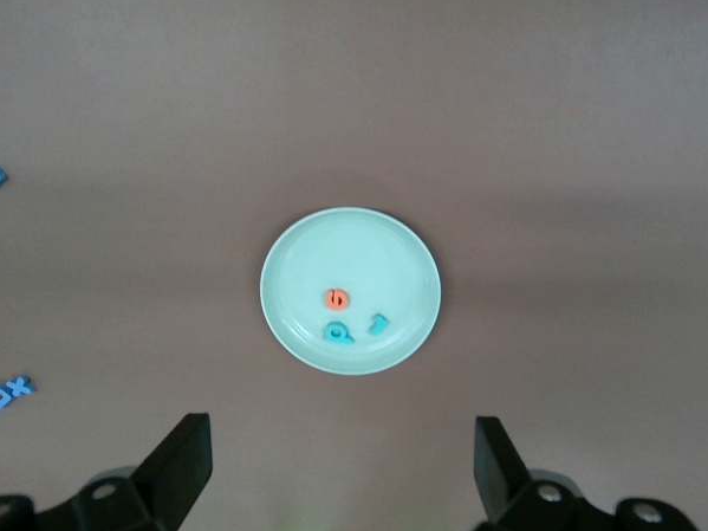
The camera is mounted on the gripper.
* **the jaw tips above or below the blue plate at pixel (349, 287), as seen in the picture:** below
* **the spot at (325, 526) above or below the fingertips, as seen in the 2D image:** below
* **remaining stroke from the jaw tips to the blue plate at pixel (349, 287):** 361 mm
